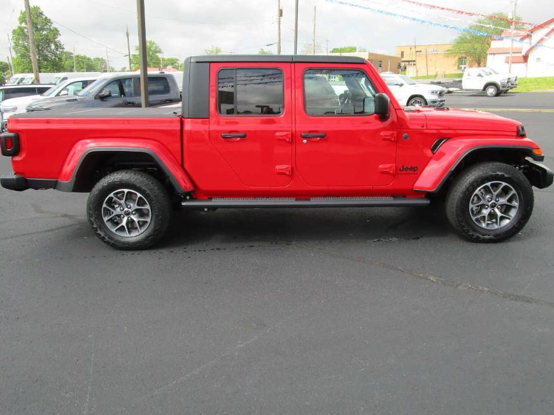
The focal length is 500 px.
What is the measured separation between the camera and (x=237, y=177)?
4.97 m

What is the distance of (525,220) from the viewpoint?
5.10 metres

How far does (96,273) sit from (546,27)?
2240 inches

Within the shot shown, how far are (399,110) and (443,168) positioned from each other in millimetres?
720

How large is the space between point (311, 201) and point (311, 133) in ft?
2.24

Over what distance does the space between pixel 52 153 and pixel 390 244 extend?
11.5ft

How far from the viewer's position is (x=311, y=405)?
2.70 meters

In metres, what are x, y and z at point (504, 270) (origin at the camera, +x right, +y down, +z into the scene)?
(2.01, 0.55, 4.46)

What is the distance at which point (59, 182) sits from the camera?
494cm

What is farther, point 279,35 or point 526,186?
point 279,35

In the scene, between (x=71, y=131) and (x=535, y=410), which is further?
(x=71, y=131)

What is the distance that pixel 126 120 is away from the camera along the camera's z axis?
189 inches

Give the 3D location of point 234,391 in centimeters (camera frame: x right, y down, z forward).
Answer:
(-24, 102, 282)

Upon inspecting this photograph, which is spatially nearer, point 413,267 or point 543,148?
point 413,267

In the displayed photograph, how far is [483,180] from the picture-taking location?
16.3 ft

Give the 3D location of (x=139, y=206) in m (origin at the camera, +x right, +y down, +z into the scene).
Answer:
(-1.38, -0.01, 4.99)

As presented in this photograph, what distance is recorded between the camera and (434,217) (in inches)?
240

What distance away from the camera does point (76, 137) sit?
487 centimetres

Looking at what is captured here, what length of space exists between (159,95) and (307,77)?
30.6 ft

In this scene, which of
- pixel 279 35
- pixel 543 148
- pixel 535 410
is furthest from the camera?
pixel 279 35

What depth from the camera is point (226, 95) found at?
490 centimetres

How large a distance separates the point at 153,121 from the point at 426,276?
9.50 ft

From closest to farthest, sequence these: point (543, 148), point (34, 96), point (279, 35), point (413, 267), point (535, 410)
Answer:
point (535, 410), point (413, 267), point (543, 148), point (34, 96), point (279, 35)
